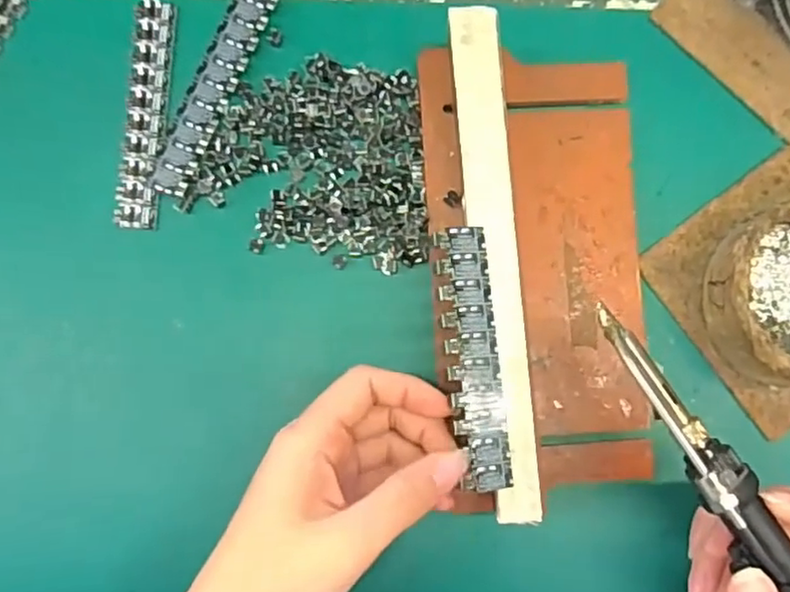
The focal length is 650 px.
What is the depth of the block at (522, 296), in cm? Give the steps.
Endpoints: (493, 7), (529, 525)
Actual size ≈ 23.5 cm
Size in the image = √((529 - 493)² + (525 - 7)²) = 519 px
Depth = focal length × actual size / size in the image = 650 × 23.5 / 519 = 29.4 cm
